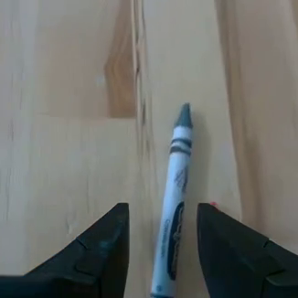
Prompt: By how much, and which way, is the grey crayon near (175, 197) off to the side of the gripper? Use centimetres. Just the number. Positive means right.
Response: 0.4

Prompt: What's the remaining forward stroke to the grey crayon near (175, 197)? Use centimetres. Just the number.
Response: 1.0

